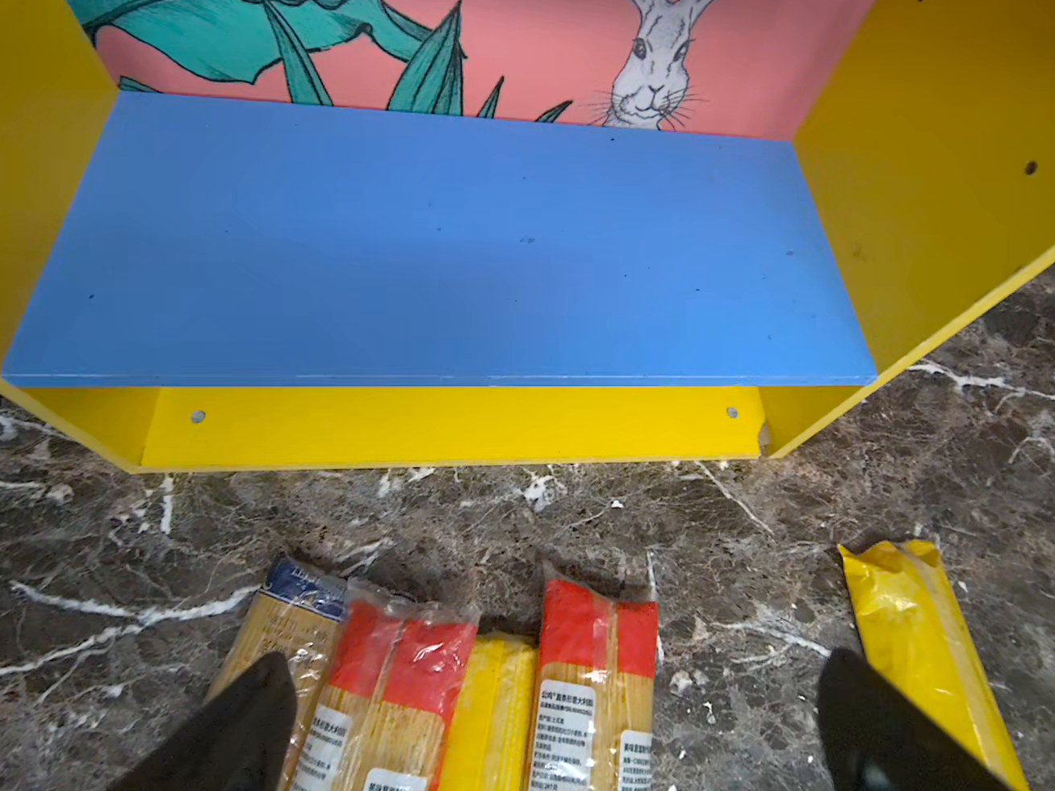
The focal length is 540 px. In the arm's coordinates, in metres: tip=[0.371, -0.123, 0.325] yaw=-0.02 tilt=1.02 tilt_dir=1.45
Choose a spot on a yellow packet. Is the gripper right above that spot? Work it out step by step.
Yellow packet: pixel (919, 649)
Spot straight below the gripper: (481, 707)
Gap right in the image ≈ 0.305 m
Gap up in the image ≈ 0.034 m
Image right, in the arm's axes = (cos(yaw), sin(yaw)) = (cos(-0.02), sin(-0.02)) = (1.000, -0.020)
Image up, in the arm's axes = (-sin(yaw), cos(yaw)) = (0.020, 1.000)
Move = gap right × image right + gap up × image up = 0.305 × (1.000, -0.020) + 0.034 × (0.020, 1.000) = (0.306, 0.028) m
Goal = tip + move = (0.371, -0.123) + (0.306, 0.028) = (0.677, -0.095) m
Length of the move = √(0.306² + 0.028²) = 0.307 m
Lined up (within 0.02 m)? 0.307 ≥ 0.02, so no
